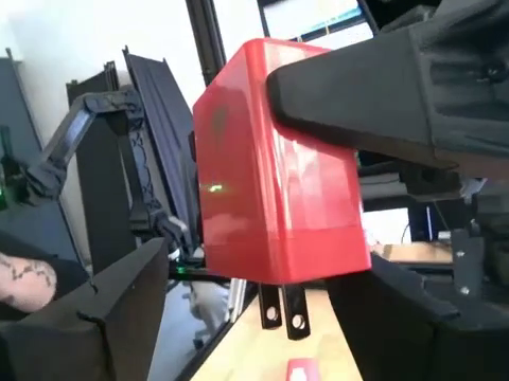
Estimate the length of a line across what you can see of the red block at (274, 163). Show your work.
Physical size: about 5.9 cm
Edges: (256, 39), (291, 281)
Size in pixels = sqrt((291 - 256)^2 + (281 - 39)^2) = 245 px
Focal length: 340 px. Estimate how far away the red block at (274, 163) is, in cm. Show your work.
Distance = focal length * physical size / size in pixels = 340 * 5.9 / 245 = 8.2 cm
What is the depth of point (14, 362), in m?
0.036
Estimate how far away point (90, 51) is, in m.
2.079
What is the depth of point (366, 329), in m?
0.081
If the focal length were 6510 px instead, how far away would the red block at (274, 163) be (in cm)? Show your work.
Distance = focal length * physical size / size in pixels = 6510 * 5.9 / 245 = 156.8 cm
